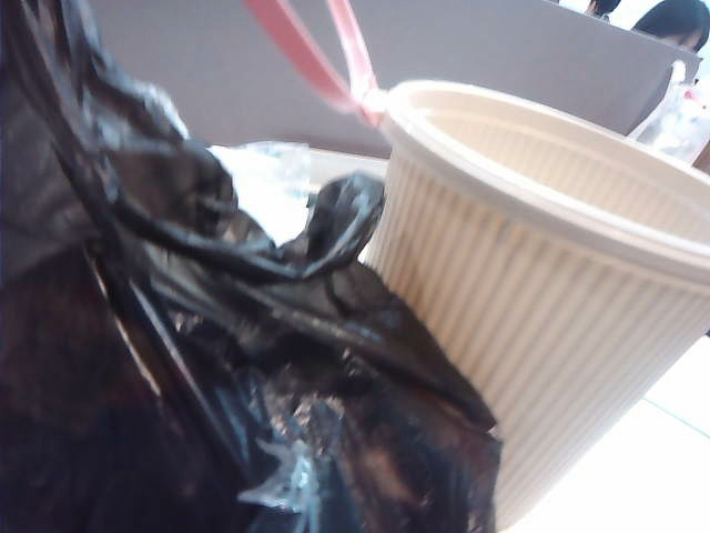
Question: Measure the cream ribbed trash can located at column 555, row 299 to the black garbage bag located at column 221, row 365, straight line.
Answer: Approximately 15.5 cm.

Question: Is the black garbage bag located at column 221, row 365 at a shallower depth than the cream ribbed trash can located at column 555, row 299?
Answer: Yes.

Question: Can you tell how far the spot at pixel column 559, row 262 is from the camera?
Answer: Approximately 22.8 cm.

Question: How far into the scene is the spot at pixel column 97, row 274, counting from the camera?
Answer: Approximately 17.3 cm.

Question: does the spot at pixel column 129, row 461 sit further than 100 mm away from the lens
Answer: Yes.

